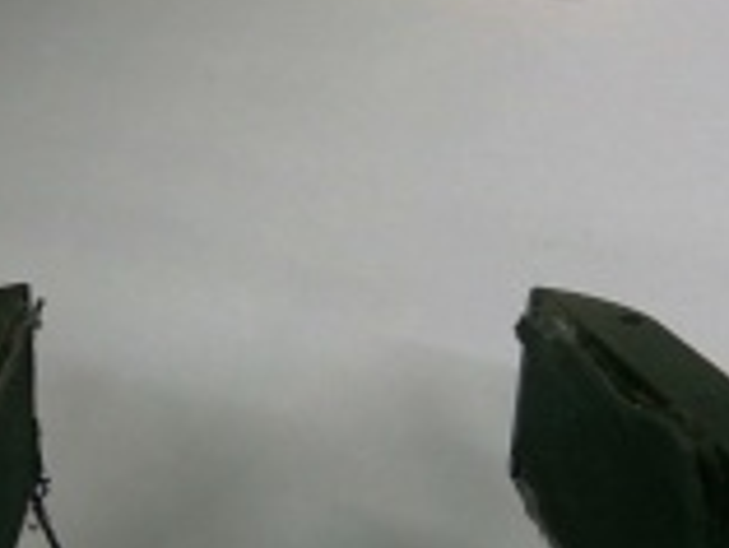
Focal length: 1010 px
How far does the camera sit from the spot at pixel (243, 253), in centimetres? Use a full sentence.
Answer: From where the picture was taken, the spot at pixel (243, 253) is about 14.7 cm away.
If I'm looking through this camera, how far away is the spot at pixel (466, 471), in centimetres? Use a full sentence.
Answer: Looking through the camera, the spot at pixel (466, 471) is about 13.0 cm away.
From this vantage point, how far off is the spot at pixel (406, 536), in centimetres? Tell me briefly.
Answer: The spot at pixel (406, 536) sits 12.4 cm from the camera.
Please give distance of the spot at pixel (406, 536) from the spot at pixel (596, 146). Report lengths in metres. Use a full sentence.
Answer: Taking depth into account, the spot at pixel (406, 536) and the spot at pixel (596, 146) are 0.074 m apart.
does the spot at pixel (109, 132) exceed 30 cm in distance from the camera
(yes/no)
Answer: No.
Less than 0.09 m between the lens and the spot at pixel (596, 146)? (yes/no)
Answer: No.
